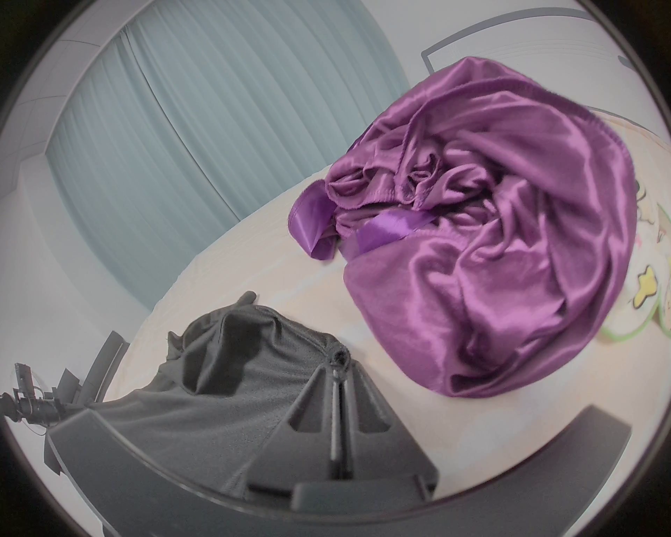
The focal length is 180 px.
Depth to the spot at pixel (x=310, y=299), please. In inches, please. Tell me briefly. 5.8 inches or so.
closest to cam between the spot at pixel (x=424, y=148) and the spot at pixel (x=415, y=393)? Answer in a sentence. The spot at pixel (x=415, y=393) is the nearer one.
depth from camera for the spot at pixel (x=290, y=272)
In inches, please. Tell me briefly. Roughly 7.8 inches.
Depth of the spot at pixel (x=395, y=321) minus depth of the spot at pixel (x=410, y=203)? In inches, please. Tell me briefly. -1.2 inches.
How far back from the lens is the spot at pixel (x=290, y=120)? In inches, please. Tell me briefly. Close to 39.7 inches.
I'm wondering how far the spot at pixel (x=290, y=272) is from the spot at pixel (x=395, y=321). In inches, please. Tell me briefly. About 5.7 inches, straight-line.
